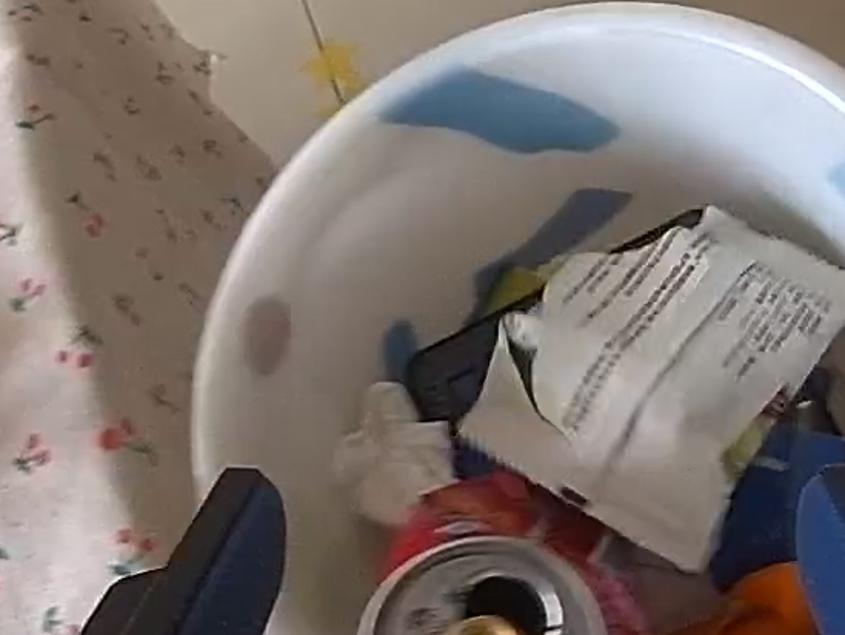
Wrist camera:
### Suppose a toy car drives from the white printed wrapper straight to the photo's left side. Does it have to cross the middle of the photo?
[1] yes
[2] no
1

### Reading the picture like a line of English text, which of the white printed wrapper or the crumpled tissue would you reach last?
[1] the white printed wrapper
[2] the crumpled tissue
1

